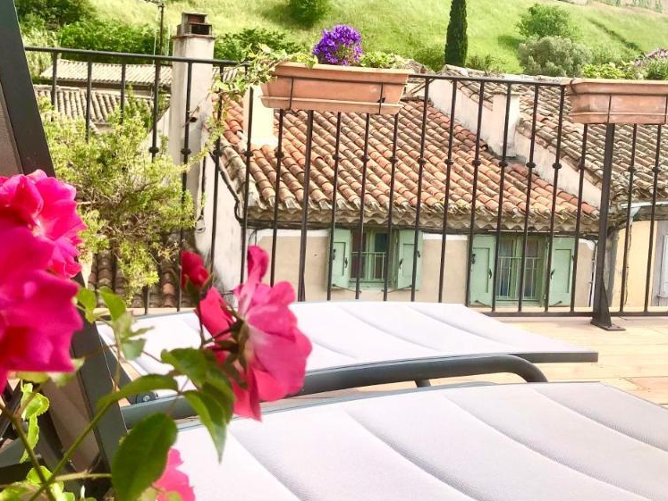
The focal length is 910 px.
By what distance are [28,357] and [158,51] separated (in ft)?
80.6

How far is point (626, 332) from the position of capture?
2971 mm

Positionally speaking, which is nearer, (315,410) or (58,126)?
(315,410)

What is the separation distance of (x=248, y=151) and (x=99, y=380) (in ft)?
8.18

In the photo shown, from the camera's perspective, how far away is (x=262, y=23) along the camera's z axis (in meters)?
30.5

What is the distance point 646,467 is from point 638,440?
0.32ft

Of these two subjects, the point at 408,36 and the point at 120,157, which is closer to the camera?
the point at 120,157

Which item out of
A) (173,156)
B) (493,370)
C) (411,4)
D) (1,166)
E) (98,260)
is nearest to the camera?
(1,166)

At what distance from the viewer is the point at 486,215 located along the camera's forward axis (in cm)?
1211

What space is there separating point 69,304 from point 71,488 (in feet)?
2.36

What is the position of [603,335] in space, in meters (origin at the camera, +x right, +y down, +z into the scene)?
(0.85, 0.27, 2.92)

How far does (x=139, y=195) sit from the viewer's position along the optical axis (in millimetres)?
2790

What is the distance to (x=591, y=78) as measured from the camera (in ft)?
11.1

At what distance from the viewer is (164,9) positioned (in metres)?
28.1

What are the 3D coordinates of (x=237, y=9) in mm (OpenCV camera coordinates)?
(-3283, -8205, 30614)

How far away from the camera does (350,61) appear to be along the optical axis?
128 inches

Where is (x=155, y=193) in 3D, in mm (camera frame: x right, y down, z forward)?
(-551, -177, 2806)

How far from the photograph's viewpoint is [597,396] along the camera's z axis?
121 centimetres

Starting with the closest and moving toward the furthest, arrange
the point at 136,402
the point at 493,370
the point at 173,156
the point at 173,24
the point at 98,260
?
the point at 136,402 < the point at 493,370 < the point at 173,156 < the point at 98,260 < the point at 173,24

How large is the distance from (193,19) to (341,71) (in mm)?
1866

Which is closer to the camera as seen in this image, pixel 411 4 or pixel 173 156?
pixel 173 156

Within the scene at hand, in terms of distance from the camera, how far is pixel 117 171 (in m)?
2.75

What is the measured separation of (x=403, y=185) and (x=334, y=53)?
8534 millimetres
